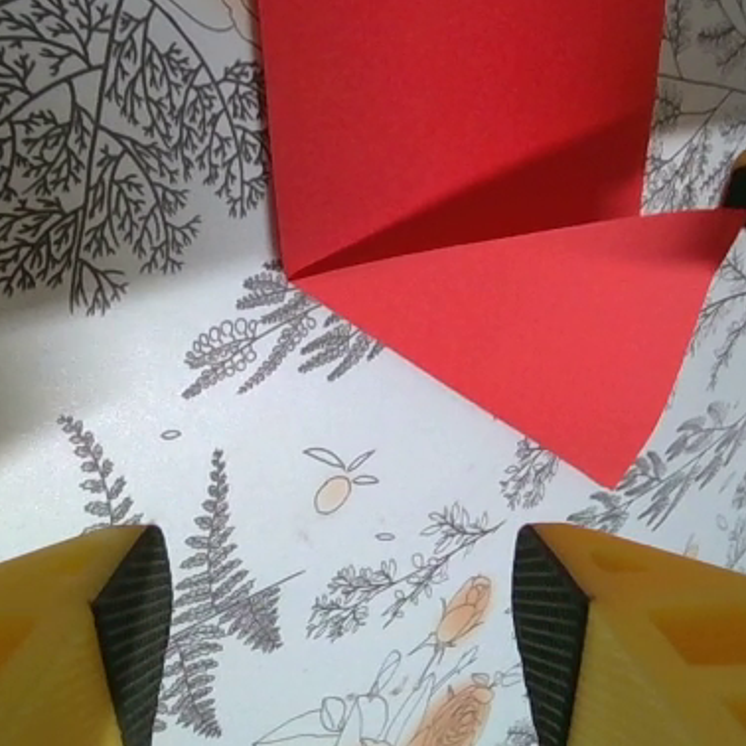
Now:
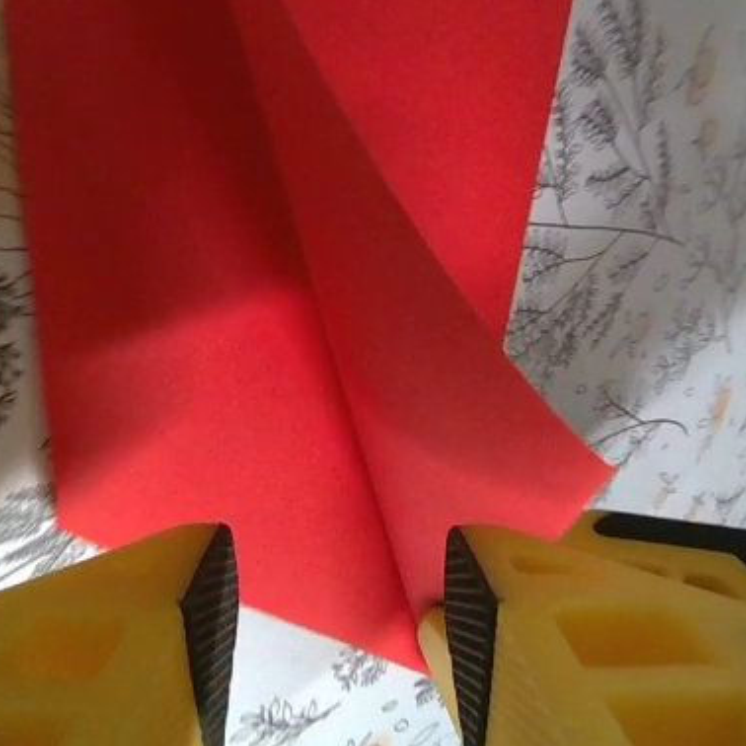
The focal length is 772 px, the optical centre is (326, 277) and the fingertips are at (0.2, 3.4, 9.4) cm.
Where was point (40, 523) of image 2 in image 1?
[285, 293]
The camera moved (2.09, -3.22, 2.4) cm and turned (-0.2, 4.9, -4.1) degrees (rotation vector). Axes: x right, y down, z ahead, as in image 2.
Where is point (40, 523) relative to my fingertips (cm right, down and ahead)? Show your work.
In image 1: (285, 293)
Lens distortion: small
Without the rotation = (285, 293) rotated by (0.2, -4.9, 4.1) degrees = (217, 285)
Disparity in y = 285 - 523 = -238 px
Pixels from centre = 285 - 277 = 8 px
Depth = (focal length * move down - pixels from centre * move ahead) / disparity = (772 * (-3.22) - 8 * 2.4) / (-238) = (-2485.84 - 19.2) / (-238) = -2505.04 / (-238) = 10.5 cm
Right of the camera = (x - centre x) * depth / focal length = (40 - 326) * 10.5 / 772 = -3.9 cm
Down from the camera = (y - centre y) * depth / focal length = (523 - 277) * 10.5 / 772 = 3.3 cm
From the fingertips = (right, down, depth) - fingertips = (-3.9, 3.3, 10.5) - (0.2, 3.4, 9.4) = (-4.1, -0.1, 1.1) cm
Would closing now pinch that exact spot? maybe
